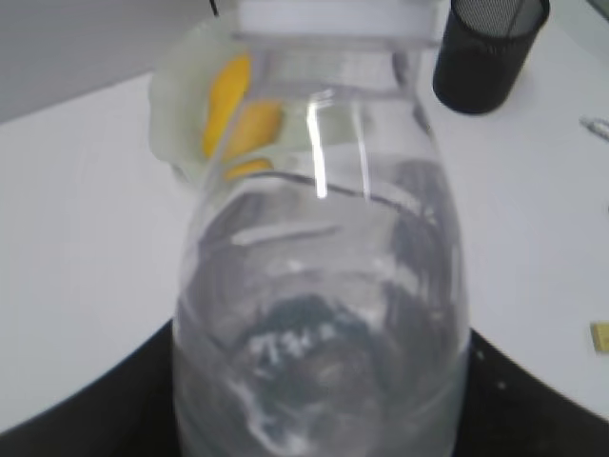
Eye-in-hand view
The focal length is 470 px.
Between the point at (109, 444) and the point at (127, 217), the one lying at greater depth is the point at (127, 217).
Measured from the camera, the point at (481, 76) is 431mm away.
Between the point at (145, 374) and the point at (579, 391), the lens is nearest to the point at (145, 374).
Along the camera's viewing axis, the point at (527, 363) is 374mm out.
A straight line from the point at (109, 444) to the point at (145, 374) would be 21mm long.
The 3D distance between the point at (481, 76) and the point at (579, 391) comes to 275mm.
